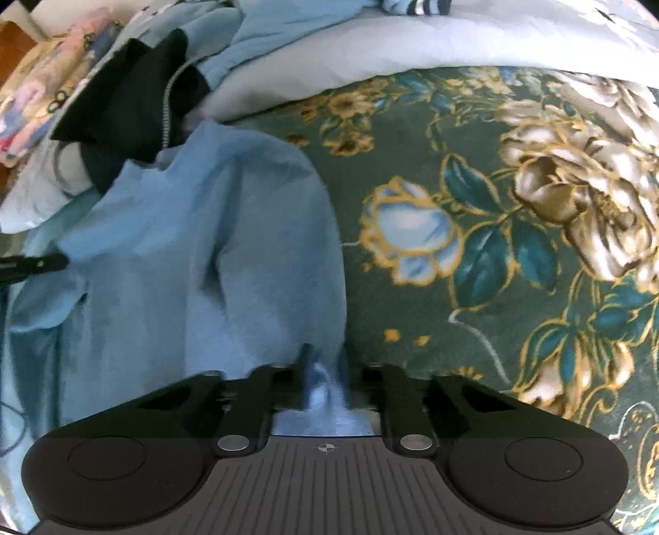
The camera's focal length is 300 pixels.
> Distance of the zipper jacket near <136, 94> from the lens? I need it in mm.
roughly 228mm
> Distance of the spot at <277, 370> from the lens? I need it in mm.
roughly 94mm
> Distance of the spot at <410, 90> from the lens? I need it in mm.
roughly 243mm
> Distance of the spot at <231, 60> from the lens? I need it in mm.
roughly 237mm
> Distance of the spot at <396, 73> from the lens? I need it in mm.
roughly 256mm
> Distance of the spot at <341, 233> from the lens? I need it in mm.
roughly 213mm
